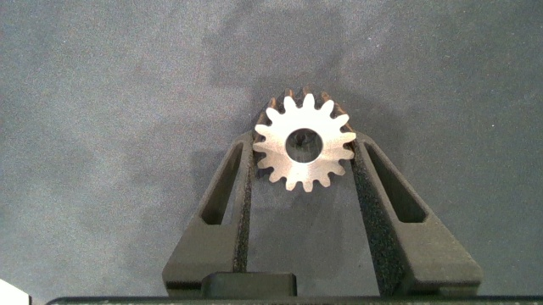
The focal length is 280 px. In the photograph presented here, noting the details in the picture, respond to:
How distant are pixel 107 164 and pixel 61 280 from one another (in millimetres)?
94

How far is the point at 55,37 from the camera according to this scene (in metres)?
0.124

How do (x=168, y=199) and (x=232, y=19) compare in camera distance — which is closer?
(x=232, y=19)

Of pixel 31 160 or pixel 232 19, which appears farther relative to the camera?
pixel 31 160

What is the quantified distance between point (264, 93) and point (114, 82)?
0.071 meters

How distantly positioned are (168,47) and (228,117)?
0.133ft

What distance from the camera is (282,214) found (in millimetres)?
149

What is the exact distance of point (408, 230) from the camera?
2.86 inches

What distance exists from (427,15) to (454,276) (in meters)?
0.102

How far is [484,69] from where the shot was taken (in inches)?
4.68

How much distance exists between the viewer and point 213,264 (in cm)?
6.5

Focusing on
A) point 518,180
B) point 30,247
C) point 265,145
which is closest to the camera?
point 265,145

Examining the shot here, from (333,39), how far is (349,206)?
0.272 feet

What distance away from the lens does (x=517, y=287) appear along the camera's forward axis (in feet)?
0.517

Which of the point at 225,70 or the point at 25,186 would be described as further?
the point at 25,186

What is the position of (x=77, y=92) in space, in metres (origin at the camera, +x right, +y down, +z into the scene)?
(-0.096, -0.029, 0.132)

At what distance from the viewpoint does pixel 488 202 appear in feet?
0.460

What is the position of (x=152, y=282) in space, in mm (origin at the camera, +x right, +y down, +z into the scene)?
(-77, 81, 171)

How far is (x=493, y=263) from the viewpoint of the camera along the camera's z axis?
15.3 centimetres

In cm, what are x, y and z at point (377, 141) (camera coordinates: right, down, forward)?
(4.9, -0.5, 13.2)

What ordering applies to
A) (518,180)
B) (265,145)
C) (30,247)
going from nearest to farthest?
(265,145) < (518,180) < (30,247)

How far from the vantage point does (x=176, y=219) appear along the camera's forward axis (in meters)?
0.154

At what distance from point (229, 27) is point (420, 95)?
90 mm
